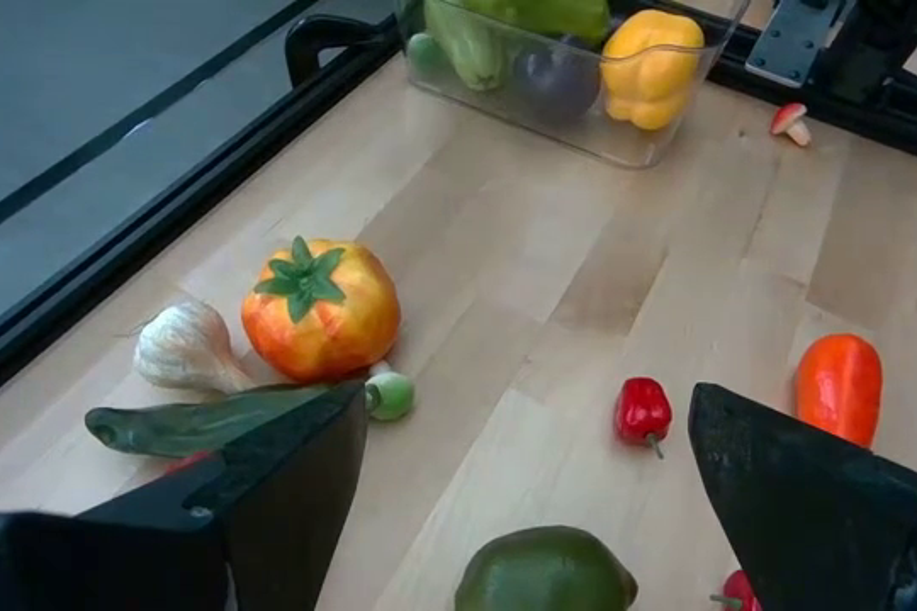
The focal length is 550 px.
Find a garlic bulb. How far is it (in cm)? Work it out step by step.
Pixel: (187, 345)
Opposite edges: (170, 388), (225, 328)
Size in pixels = sqrt((225 - 170)^2 + (388 - 328)^2) = 81 px
Physical size ≈ 4.1 cm
Depth = focal length * physical size / size in pixels = 550 * 4.1 / 81 = 27.8 cm
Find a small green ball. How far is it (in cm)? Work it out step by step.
Pixel: (388, 396)
Opposite edges: (389, 372), (389, 420)
Size in pixels = 420 - 372 = 48 px
Physical size ≈ 2.6 cm
Depth = focal length * physical size / size in pixels = 550 * 2.6 / 48 = 29.8 cm
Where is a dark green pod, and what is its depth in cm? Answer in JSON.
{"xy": [208, 421], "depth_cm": 26.6}
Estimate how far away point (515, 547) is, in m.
0.239
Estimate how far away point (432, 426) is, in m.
0.302
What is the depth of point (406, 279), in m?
0.356
